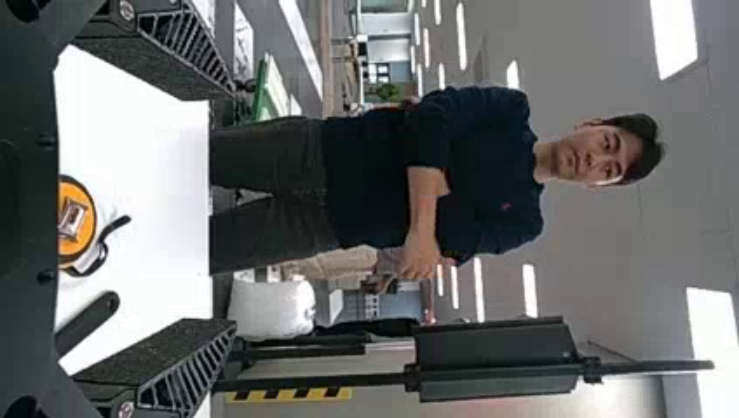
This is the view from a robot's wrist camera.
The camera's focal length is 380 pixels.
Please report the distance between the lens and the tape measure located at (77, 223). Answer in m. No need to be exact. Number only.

0.3

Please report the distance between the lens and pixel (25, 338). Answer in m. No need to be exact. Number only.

0.1

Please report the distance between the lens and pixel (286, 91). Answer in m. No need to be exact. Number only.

4.3

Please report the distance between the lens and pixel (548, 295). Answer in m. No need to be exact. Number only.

3.9

